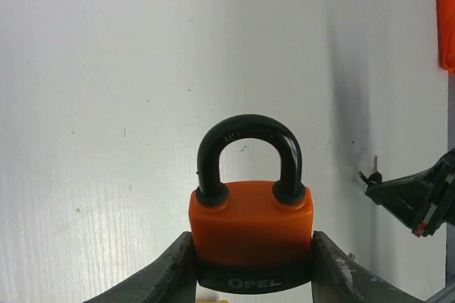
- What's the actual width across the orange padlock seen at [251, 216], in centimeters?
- The orange padlock seen at [251, 216]: about 4.2 centimeters.
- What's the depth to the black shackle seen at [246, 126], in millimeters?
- The camera is 104 millimeters from the black shackle seen at [246, 126].
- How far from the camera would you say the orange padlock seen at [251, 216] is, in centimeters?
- Depth: 11.9 centimeters.
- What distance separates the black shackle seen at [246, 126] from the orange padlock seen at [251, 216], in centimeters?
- 3.2 centimeters
